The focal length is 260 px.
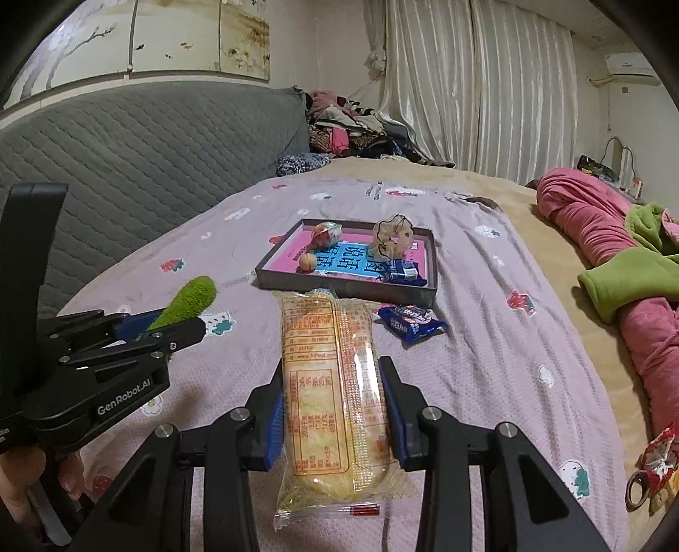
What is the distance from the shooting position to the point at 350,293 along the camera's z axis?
41.2 cm

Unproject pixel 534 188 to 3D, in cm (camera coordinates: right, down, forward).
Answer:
(134.5, -73.8, 128.9)

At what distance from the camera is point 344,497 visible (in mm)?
69

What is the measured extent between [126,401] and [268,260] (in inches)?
16.71

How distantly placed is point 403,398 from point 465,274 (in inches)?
16.56

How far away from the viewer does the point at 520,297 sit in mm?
375

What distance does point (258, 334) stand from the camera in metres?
0.344

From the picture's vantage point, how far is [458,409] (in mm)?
235

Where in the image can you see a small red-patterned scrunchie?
(649, 471)

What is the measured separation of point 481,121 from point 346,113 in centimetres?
140.6

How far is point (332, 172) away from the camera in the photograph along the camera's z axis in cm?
126.5

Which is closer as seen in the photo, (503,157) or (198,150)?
(198,150)

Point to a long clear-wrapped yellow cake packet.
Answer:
(333,382)

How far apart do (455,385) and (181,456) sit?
10.90 inches

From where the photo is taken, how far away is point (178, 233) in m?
0.612

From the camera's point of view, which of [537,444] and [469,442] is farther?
[537,444]

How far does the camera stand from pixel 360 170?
1268 mm

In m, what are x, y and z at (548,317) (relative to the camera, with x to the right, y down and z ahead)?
(0.358, 0.035, 0.335)

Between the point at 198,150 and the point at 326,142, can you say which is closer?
the point at 198,150
